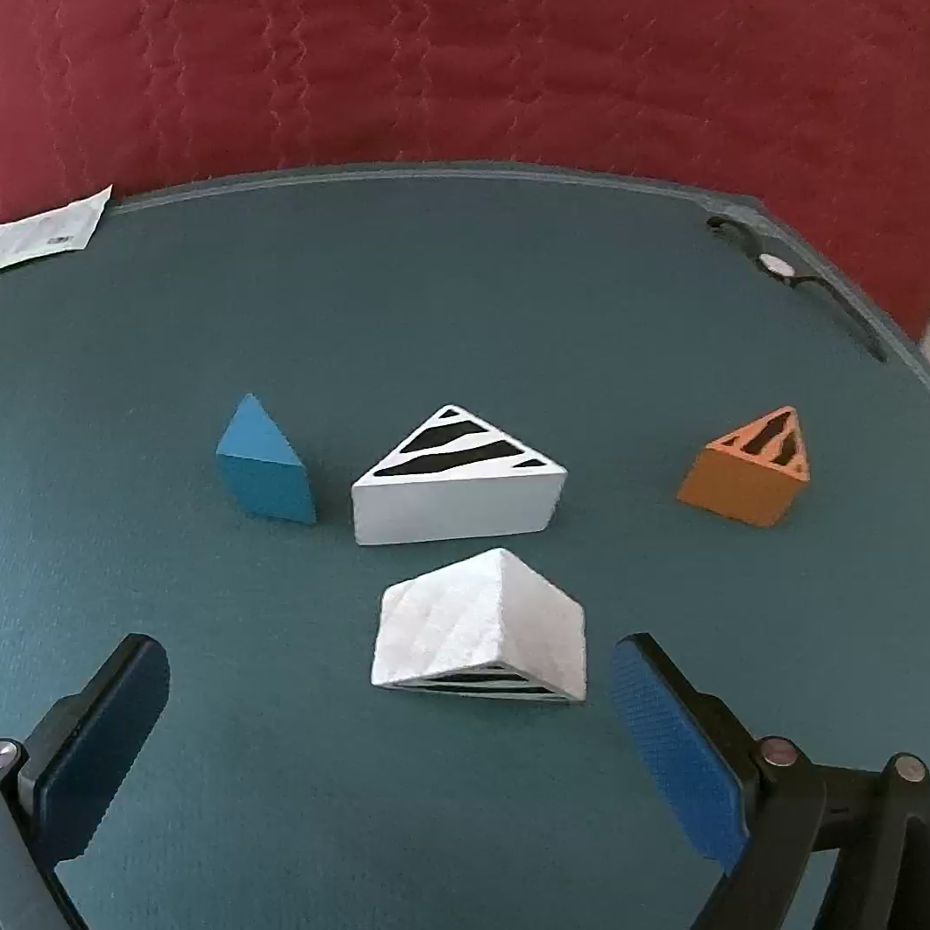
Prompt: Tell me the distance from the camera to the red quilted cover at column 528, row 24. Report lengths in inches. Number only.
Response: 12.2

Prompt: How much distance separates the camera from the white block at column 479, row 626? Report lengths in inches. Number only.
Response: 4.7

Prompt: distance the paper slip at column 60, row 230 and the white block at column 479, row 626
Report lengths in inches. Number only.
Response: 16.4

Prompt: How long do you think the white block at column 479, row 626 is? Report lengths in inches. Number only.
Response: 2.2

